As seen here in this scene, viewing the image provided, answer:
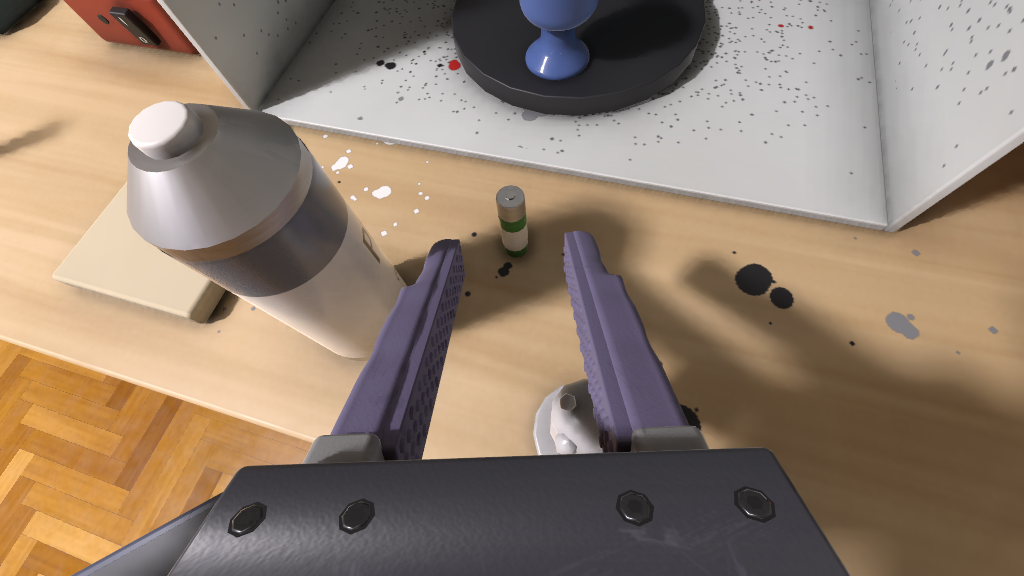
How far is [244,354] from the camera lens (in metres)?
0.227

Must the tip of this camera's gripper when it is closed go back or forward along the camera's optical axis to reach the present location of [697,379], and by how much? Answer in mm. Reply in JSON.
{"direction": "forward", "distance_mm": 37}

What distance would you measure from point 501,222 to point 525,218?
12mm

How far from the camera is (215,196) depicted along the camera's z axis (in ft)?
0.356

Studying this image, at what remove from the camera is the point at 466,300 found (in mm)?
231

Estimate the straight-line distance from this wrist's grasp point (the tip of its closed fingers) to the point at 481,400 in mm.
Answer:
83

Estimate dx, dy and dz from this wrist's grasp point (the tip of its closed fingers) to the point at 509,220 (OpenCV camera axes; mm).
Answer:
(-2, -20, 38)

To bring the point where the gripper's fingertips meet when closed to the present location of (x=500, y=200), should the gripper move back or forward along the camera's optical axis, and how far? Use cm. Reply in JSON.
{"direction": "forward", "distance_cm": 3.0}

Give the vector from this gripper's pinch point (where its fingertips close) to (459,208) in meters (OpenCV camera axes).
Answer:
(-0.033, -0.036, 0.090)

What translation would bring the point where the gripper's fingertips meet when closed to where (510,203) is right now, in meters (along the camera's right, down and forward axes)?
(-0.001, -0.027, 0.029)

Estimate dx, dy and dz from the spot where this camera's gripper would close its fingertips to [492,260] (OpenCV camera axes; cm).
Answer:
(-1.2, -0.2, 7.3)

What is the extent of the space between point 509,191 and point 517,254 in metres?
0.048

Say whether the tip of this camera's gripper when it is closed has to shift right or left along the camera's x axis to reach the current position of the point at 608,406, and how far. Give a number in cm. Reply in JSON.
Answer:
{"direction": "right", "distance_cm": 1.9}

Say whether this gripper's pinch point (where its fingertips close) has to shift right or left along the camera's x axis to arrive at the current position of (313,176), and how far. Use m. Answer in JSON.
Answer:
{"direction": "left", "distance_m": 0.062}

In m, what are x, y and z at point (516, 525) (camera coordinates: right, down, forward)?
(0.001, 0.030, 0.053)

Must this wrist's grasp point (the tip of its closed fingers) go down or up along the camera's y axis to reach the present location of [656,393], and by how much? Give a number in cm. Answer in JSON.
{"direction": "down", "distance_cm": 3.5}

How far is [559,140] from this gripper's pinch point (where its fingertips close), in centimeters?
13.2

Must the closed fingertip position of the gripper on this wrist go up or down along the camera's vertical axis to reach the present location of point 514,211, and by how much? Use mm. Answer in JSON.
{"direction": "up", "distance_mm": 23}

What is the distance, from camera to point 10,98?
0.333m

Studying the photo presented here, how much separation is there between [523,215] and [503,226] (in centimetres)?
1.3
